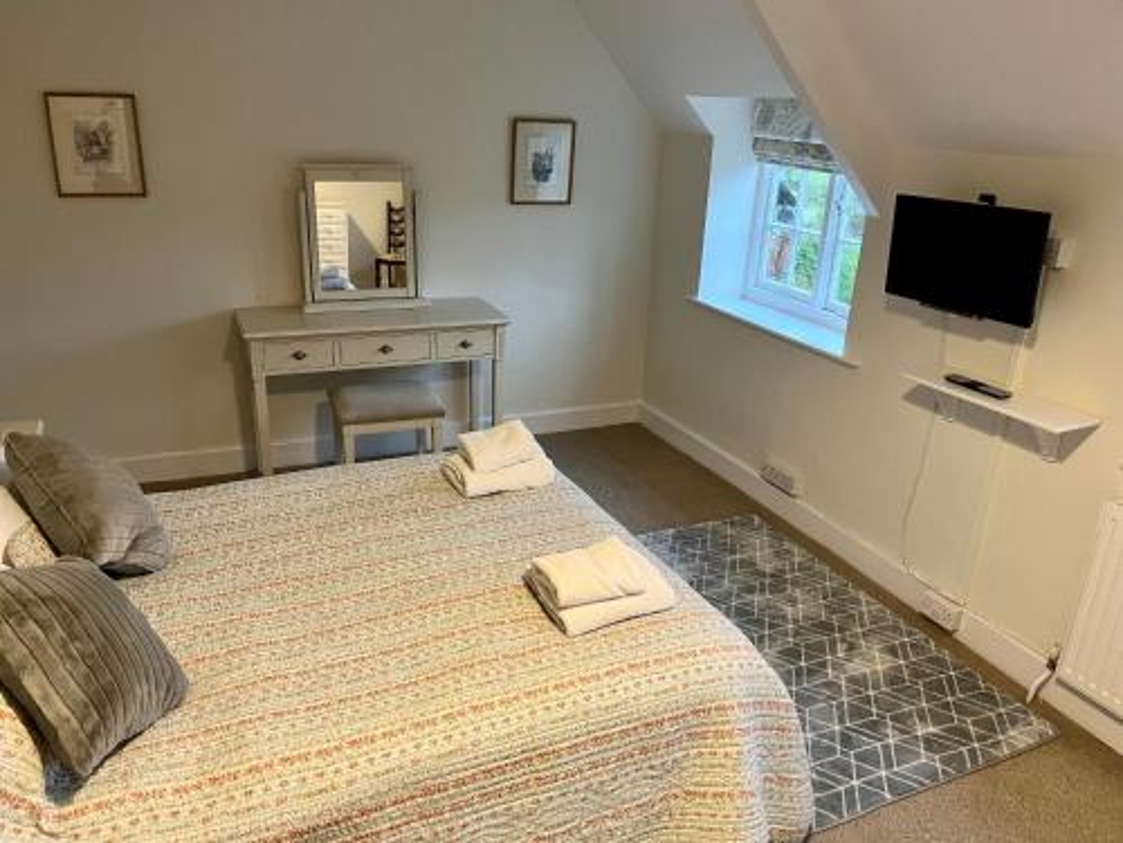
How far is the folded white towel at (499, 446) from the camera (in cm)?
258.6
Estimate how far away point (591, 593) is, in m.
1.923
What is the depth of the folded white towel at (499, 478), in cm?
254.3
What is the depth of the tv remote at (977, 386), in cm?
267.4
